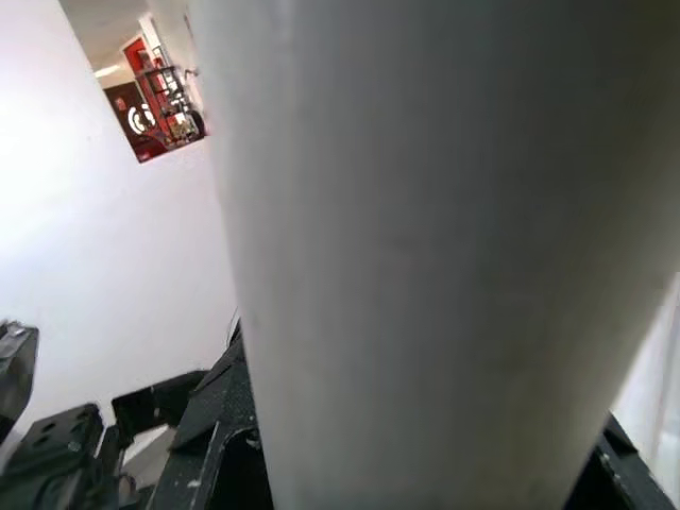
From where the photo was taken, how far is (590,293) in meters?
0.048

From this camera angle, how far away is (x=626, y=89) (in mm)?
40

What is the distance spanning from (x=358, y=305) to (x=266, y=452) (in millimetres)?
30

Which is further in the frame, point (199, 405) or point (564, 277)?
point (199, 405)

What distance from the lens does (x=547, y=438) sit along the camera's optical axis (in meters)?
0.059

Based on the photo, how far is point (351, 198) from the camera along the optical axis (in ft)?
0.145

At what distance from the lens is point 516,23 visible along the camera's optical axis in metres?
0.037

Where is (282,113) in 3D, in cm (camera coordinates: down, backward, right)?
(-1.4, -4.4, -0.6)

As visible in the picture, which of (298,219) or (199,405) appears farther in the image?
(199,405)

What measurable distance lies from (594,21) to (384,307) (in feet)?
0.108

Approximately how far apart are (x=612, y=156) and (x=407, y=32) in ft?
0.075

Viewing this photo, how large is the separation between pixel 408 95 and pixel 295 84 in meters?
0.011

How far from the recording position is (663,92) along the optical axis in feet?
0.133

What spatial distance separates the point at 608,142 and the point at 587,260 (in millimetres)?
12

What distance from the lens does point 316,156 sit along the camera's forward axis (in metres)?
0.044

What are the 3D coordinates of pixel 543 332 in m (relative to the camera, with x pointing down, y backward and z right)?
(0.009, -0.048, 0.022)

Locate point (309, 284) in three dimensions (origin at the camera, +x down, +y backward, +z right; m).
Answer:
(0.004, -0.050, -0.004)

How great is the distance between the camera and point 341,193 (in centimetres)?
4.4

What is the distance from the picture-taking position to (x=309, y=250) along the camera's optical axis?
0.048 m
